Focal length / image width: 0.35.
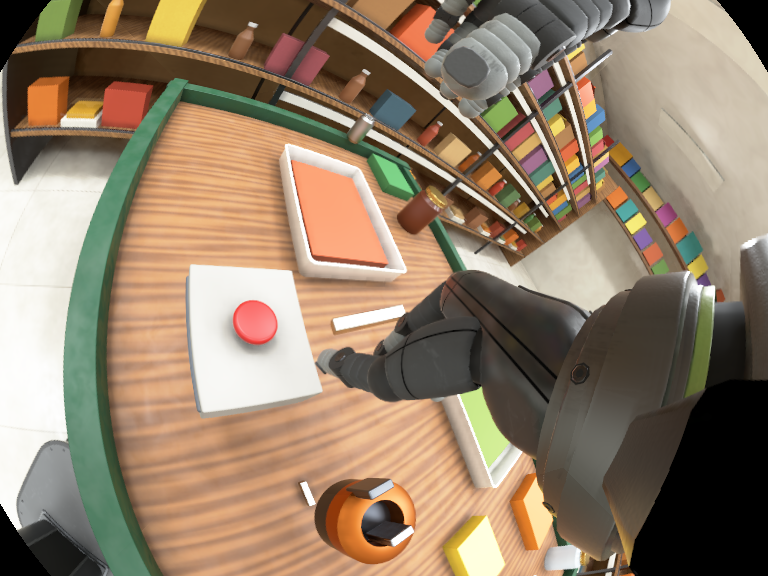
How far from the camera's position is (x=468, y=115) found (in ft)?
0.353

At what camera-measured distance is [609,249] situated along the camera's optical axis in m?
4.164

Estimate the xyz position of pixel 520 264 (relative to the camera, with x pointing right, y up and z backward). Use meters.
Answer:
(3.107, 0.535, -5.483)

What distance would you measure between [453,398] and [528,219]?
3.614 meters

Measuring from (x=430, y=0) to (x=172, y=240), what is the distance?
1889 millimetres

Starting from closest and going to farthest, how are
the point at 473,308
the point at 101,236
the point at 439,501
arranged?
the point at 473,308
the point at 101,236
the point at 439,501

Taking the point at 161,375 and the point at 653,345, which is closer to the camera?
the point at 653,345

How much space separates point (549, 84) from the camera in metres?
1.278

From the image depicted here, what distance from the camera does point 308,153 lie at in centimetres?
67.0

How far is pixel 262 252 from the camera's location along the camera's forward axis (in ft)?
1.536

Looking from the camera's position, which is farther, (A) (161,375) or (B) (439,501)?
(B) (439,501)

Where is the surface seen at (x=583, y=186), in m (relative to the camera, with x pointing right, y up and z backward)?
(2.853, 1.451, -2.849)

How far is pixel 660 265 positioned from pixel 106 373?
5.876 metres

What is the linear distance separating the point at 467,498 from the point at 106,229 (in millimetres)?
835

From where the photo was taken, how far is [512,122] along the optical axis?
165.5 centimetres

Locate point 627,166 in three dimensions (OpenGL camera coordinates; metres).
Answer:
(4.554, 2.272, -3.088)

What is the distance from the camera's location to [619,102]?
2.462 metres

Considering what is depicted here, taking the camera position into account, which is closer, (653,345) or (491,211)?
(653,345)

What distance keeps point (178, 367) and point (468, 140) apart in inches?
125.73

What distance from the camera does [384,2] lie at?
2.260 ft

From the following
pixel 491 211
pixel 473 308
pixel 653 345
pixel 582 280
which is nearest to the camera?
pixel 653 345

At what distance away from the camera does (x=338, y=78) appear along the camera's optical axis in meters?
1.508

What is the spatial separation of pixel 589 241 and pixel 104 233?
6545 millimetres
